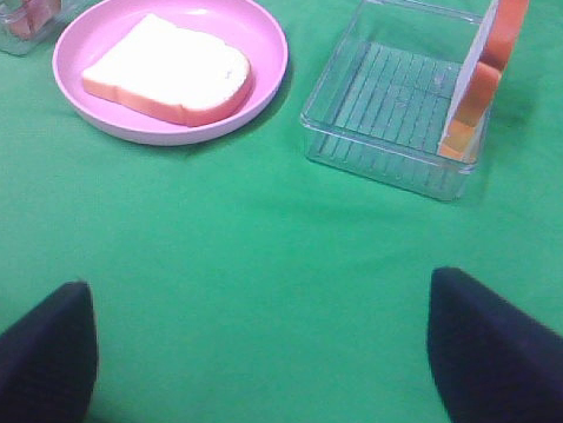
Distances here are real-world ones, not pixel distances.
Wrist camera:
From the spot at (244, 362) to the spot at (157, 156) it is 0.185 metres.
Going straight from the spot at (121, 372) to the spot at (161, 301) covers 0.052 metres.
Looking through the camera, the spot at (157, 156) is about 0.471 metres away.
A straight line from the spot at (160, 233) to the spot at (52, 404) would be 0.334 metres long.
From the lens, the spot at (160, 233) is about 0.427 metres away.
The distance from the camera to the spot at (244, 362) is 0.375 metres.
